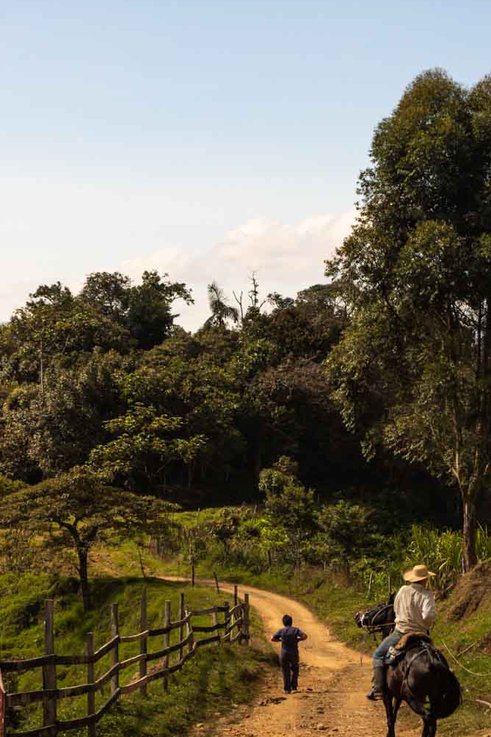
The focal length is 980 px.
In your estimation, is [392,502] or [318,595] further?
[392,502]

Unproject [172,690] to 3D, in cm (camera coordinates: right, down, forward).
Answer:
(-121, 533, 1620)

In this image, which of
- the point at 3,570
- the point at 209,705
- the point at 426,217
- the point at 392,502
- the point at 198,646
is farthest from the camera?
the point at 392,502

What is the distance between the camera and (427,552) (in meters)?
30.0

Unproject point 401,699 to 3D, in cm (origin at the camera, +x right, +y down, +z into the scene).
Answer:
(194, 412, 1201)

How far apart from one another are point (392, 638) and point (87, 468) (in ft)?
90.1

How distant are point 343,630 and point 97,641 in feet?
26.9

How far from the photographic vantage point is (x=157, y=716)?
46.2 ft

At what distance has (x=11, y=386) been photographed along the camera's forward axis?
52866 millimetres

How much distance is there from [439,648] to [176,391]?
1221 inches

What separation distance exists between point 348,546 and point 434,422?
8.56 meters

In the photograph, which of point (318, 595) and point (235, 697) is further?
point (318, 595)

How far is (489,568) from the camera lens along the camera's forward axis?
23119 mm

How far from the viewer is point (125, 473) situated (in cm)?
4684

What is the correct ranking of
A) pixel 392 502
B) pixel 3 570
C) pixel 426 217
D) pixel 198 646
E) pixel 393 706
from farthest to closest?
pixel 392 502, pixel 3 570, pixel 426 217, pixel 198 646, pixel 393 706

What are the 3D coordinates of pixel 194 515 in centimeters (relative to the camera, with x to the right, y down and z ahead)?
(-224, 653, 4359)

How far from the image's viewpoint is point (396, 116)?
97.0ft

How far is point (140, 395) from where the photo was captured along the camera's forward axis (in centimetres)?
4940

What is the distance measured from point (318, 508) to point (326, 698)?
2427 cm

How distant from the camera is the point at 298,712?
616 inches

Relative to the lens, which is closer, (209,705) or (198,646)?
(209,705)

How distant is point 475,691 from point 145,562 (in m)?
24.6

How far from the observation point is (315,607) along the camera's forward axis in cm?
3026
